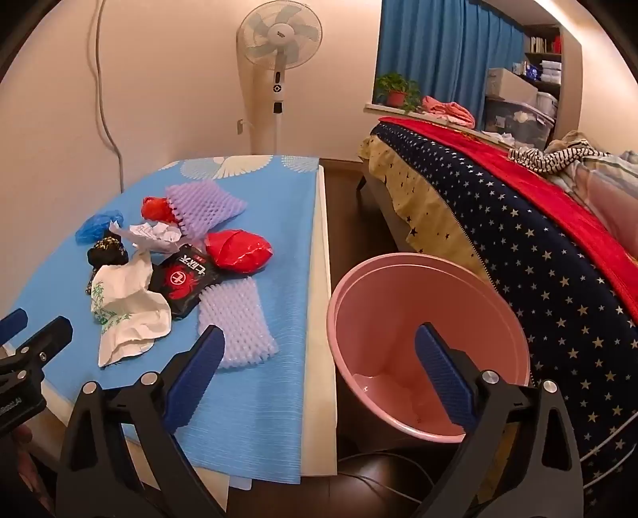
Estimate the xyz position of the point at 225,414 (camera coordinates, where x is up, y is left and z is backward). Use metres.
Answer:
(-0.110, 0.067, -0.142)

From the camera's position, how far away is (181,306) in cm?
20.6

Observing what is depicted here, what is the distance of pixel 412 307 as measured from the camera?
1.153 ft

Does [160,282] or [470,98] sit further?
[470,98]

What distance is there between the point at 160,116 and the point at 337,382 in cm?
75.4

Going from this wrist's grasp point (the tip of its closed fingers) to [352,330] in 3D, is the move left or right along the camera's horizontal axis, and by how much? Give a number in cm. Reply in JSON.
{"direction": "right", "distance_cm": 4.7}

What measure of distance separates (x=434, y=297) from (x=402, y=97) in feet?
5.792

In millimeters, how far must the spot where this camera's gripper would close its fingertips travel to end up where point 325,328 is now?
91

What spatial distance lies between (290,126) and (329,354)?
1559 mm

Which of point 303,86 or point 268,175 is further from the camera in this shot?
point 303,86

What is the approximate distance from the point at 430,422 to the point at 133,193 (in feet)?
2.508

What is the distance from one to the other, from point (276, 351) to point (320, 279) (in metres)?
0.102

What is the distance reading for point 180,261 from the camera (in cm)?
23.8

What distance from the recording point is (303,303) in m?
0.223

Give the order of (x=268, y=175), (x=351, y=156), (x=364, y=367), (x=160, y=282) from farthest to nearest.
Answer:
1. (x=351, y=156)
2. (x=268, y=175)
3. (x=364, y=367)
4. (x=160, y=282)

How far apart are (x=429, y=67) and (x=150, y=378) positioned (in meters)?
2.558

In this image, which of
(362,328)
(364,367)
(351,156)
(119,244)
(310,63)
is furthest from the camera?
(351,156)

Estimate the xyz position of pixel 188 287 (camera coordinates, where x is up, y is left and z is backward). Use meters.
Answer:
(-0.026, 0.132, -0.221)

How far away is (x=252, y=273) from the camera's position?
0.863 feet

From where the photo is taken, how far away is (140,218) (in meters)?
0.355

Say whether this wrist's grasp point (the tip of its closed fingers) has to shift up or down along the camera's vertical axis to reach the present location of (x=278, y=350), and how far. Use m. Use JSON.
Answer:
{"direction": "down", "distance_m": 0.033}

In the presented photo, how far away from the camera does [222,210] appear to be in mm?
328

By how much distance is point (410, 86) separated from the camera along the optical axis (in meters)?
1.452

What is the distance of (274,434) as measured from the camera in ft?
0.433

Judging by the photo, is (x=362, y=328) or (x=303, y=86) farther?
(x=303, y=86)

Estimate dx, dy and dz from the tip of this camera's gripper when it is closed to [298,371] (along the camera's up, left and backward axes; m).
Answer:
(-0.045, 0.016, -0.041)

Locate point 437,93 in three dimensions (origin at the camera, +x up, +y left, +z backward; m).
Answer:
(1.550, -1.092, -1.669)
